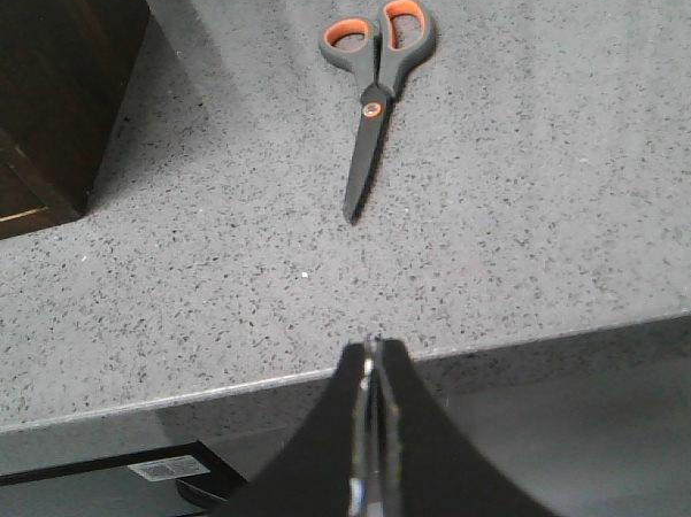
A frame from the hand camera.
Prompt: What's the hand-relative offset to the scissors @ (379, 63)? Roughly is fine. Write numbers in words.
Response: Right zero inches / up two inches / forward eleven inches

